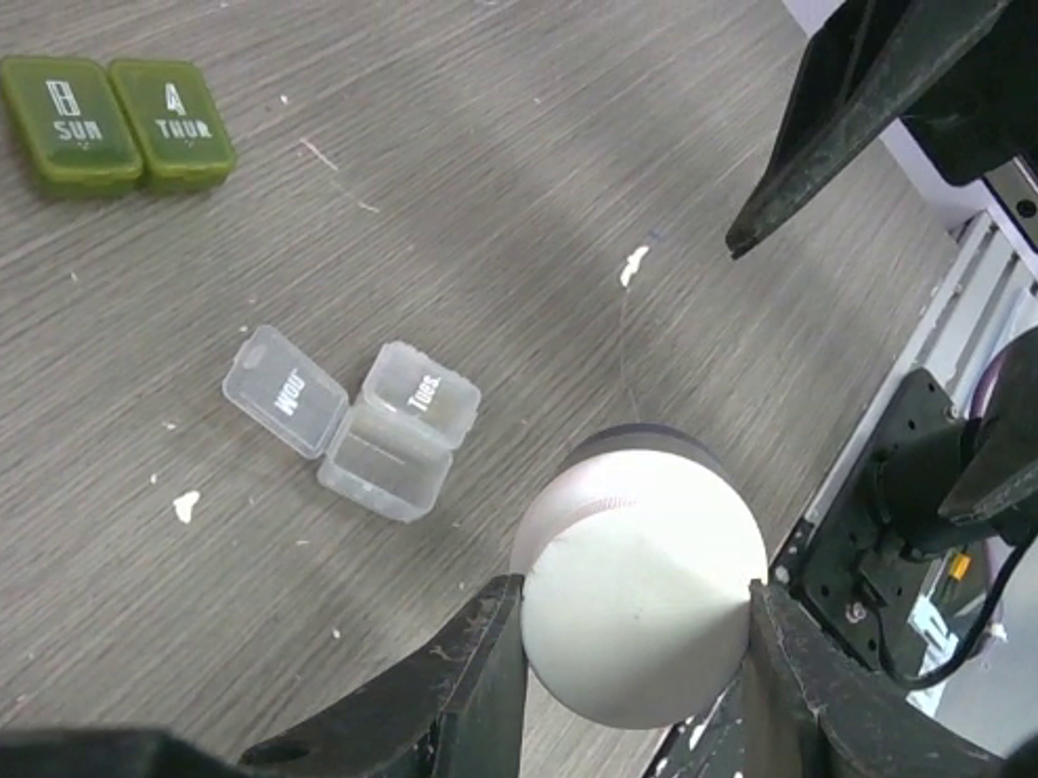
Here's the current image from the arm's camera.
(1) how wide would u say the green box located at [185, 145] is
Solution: Probably around 1.1 inches.
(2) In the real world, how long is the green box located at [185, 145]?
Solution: 1.7 inches.
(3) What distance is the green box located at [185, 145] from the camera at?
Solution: Depth: 10.6 inches.
